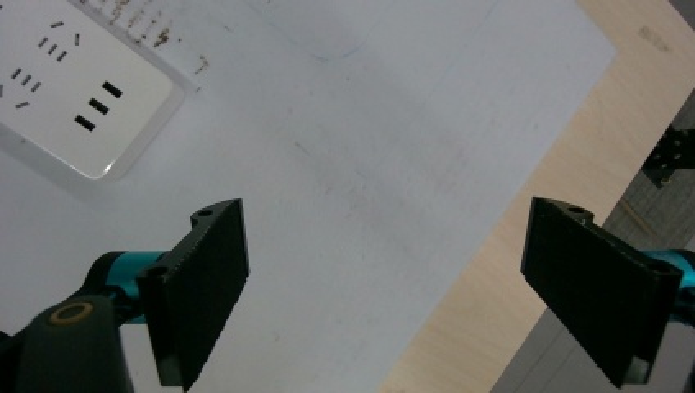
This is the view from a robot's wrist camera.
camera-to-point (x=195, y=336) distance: 7.2 centimetres
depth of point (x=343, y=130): 29.2 centimetres
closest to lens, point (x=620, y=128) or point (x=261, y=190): point (x=261, y=190)
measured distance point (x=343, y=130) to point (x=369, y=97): 3.5 centimetres
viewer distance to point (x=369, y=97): 29.4 centimetres
